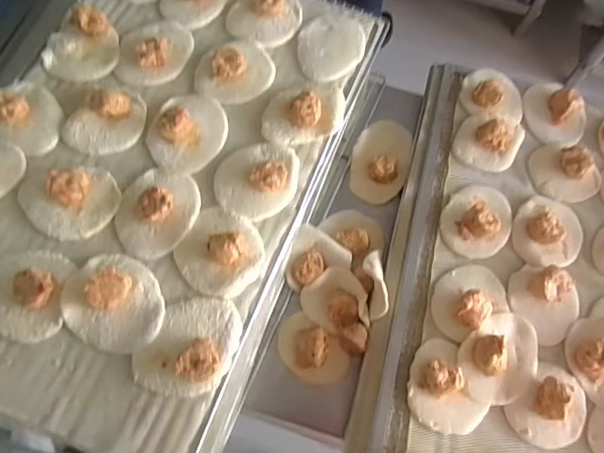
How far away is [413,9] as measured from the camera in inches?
69.74

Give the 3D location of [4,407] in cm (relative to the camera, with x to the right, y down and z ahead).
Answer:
(-28.5, 17.3, 50.9)

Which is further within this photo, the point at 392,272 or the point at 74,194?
the point at 392,272

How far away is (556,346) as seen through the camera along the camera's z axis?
1.856ft

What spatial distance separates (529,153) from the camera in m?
0.645

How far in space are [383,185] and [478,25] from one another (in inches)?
54.58

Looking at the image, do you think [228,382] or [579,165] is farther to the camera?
[579,165]

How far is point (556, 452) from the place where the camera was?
20.61 inches

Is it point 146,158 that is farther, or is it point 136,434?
point 146,158

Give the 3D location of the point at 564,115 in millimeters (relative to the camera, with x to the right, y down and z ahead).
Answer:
(374, -157, 649)

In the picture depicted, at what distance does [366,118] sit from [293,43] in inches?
6.23

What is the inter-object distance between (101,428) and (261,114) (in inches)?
14.91

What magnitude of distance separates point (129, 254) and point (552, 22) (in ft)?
5.165

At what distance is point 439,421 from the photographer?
0.533 m

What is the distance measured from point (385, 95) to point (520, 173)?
0.752 feet

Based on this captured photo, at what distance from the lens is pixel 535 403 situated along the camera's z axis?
1.752 ft

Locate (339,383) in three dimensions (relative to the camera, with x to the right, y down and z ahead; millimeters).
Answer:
(47, 186, 595)

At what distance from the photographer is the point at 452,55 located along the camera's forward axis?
1.828 m

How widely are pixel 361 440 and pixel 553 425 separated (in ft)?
0.691

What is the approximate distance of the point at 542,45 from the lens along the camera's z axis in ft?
5.201

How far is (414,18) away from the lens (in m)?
1.792
